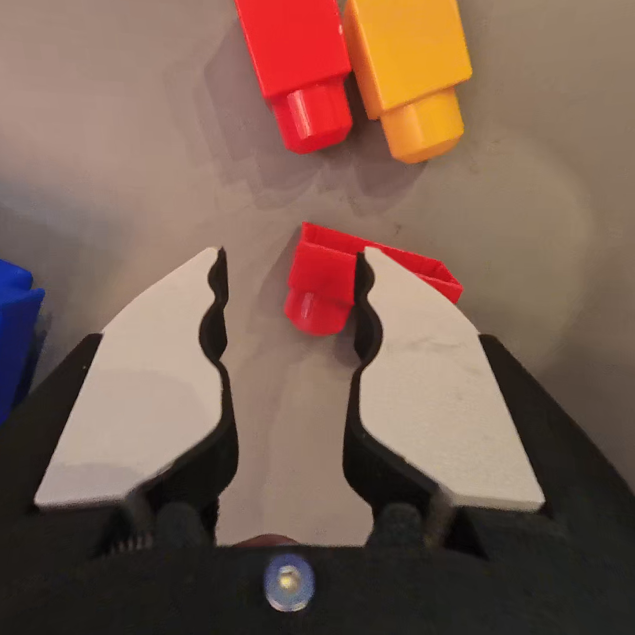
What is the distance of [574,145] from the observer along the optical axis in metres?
0.176

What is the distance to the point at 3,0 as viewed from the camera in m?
0.147

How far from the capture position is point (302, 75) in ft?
0.444

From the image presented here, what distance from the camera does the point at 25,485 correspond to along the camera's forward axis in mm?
62

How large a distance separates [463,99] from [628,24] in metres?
0.066

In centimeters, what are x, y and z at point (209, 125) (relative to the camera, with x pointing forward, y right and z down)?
(16.6, -4.6, -8.1)

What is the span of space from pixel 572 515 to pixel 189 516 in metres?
0.053

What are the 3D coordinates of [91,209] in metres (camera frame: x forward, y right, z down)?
(0.175, -0.100, -0.049)

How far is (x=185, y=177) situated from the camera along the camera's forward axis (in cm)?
17.3

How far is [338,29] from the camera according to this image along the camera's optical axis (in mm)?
131

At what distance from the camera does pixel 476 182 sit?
17.9 cm

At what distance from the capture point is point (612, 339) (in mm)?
205

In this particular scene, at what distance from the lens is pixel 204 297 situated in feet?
0.331

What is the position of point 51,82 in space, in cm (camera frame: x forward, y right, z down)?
(15.8, -10.9, -9.7)
